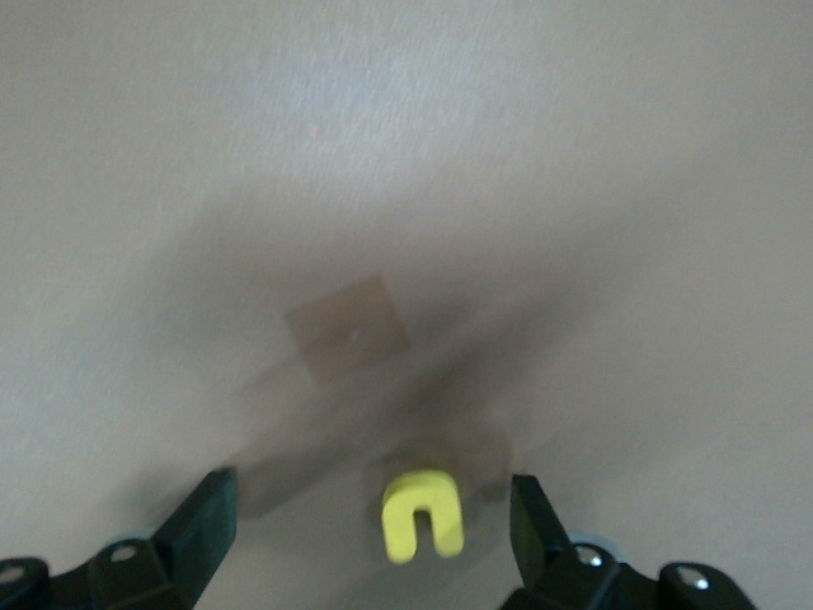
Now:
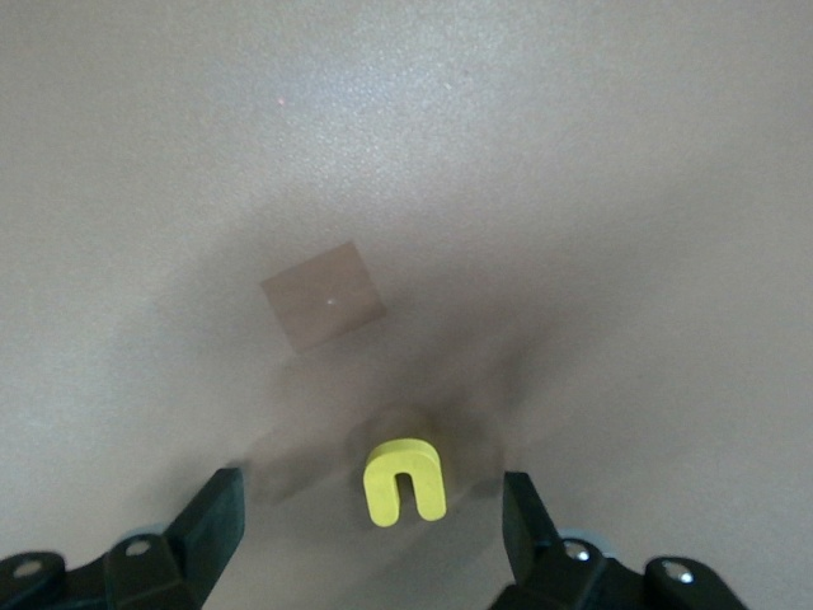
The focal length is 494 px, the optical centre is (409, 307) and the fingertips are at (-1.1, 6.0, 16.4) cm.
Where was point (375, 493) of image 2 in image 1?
[393, 529]
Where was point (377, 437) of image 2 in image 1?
[395, 467]
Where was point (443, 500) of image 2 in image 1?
[461, 535]
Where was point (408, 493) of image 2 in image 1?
[425, 528]
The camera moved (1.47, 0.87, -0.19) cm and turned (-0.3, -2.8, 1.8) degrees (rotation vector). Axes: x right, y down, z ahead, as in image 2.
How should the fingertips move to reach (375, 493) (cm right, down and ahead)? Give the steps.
Match in image 1: (393, 529)
Lens distortion: small
With the camera's turn undone = (393, 529) rotated by (0.3, 2.8, -1.8) degrees = (424, 526)
Parallax in x = 424 - 375 = 49 px
Pixels from centre = 424 - 409 = 15 px
Depth = (focal length · move right - pixels from centre · move ahead) / parallax = (494 · 1.47 - 15 · (-0.19)) / 49 = (726.18 - (-2.85)) / 49 = 729.03 / 49 = 14.9 cm
Right of the camera = (x - centre x) · depth / focal length = (375 - 409) · 14.9 / 494 = -1.0 cm
Down from the camera = (y - centre y) · depth / focal length = (493 - 307) · 14.9 / 494 = 5.6 cm
From the fingertips = (right, down, depth) - fingertips = (-1.0, 5.6, 14.9) - (-1.1, 6.0, 16.4) = (0.1, -0.4, -1.5) cm
Would the fingertips close on that exact spot? yes
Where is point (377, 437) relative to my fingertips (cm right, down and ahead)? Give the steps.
Match in image 1: (395, 467)
Lens distortion: small
With the camera's turn undone = (395, 467) rotated by (0.3, 2.8, -1.8) degrees = (424, 464)
Parallax in x = 424 - 377 = 47 px
Pixels from centre = 424 - 409 = 15 px
Depth = (focal length · move right - pixels from centre · move ahead) / parallax = (494 · 1.47 - 15 · (-0.19)) / 47 = (726.18 - (-2.85)) / 47 = 729.03 / 47 = 15.5 cm
Right of the camera = (x - centre x) · depth / focal length = (377 - 409) · 15.5 / 494 = -1.0 cm
Down from the camera = (y - centre y) · depth / focal length = (437 - 307) · 15.5 / 494 = 4.1 cm
From the fingertips = (right, down, depth) - fingertips = (-1.0, 4.1, 15.5) - (-1.1, 6.0, 16.4) = (0.1, -1.9, -0.9) cm
Would the fingertips close on that exact spot? no
